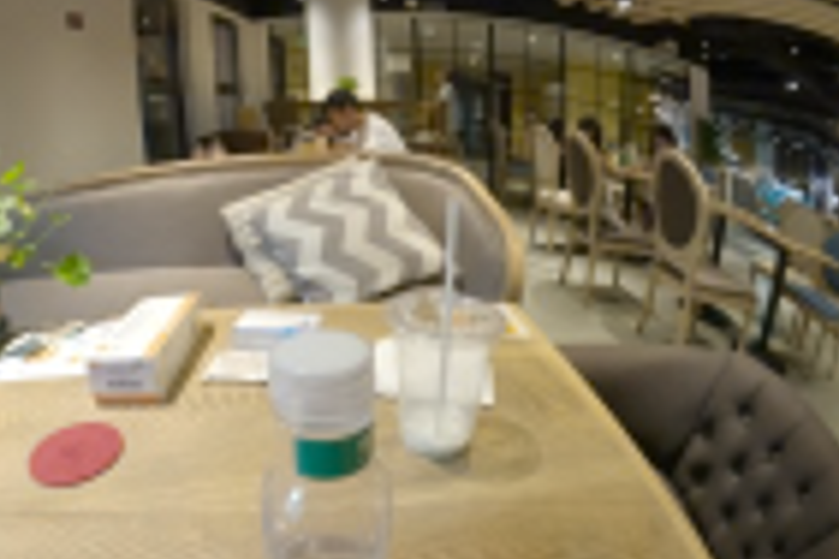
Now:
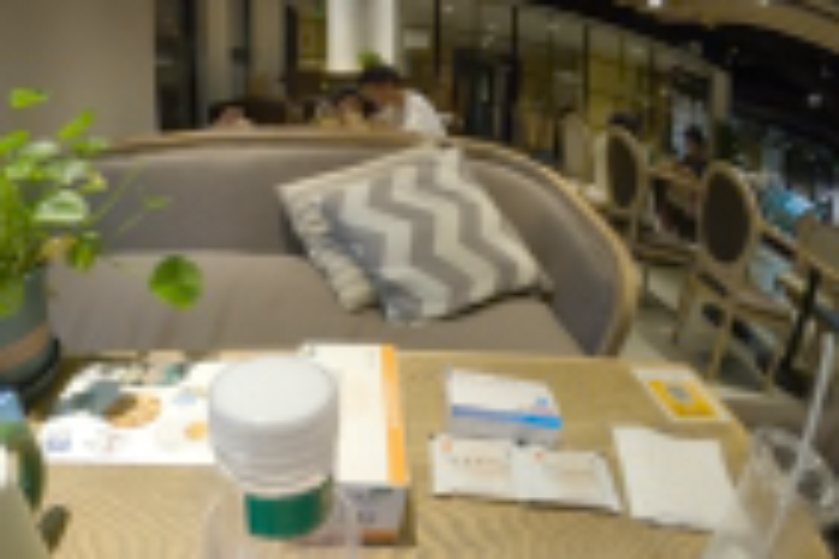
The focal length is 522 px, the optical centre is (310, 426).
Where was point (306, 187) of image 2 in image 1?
[245, 205]
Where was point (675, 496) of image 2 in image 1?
[411, 379]
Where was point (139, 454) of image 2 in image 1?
[38, 373]
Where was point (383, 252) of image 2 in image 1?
[299, 254]
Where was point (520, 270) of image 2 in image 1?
[425, 260]
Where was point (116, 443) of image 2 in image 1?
[27, 369]
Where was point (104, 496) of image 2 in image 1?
[11, 394]
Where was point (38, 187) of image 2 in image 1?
out of view
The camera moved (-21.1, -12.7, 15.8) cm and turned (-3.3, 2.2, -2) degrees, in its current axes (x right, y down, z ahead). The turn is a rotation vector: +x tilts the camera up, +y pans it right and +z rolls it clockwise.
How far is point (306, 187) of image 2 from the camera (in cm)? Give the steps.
Same point in image 1: (245, 205)
Lens distortion: too large to triangulate
Depth ≈ 117.8 cm
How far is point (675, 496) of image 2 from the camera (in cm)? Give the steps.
Same point in image 1: (411, 379)
Lens distortion: too large to triangulate
Depth ≈ 33.7 cm
